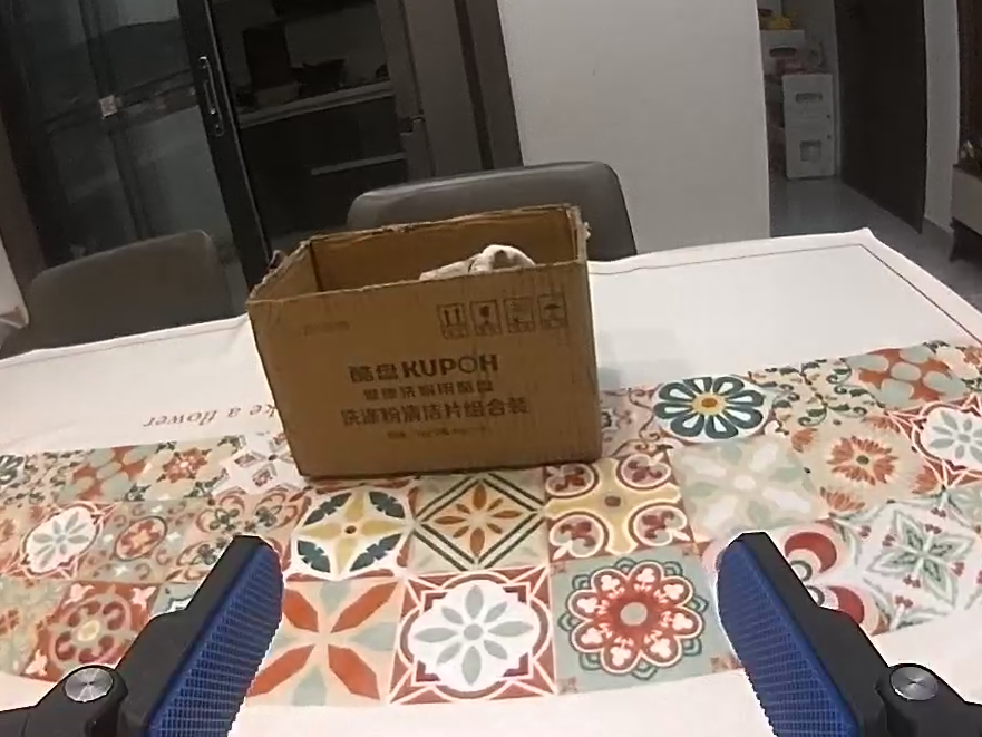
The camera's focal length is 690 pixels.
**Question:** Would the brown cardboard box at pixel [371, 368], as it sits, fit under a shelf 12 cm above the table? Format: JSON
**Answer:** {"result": false}

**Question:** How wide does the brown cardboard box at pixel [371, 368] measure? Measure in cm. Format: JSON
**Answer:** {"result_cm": 23.0}

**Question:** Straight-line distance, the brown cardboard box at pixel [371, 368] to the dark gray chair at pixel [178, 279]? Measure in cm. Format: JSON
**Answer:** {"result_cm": 58.4}

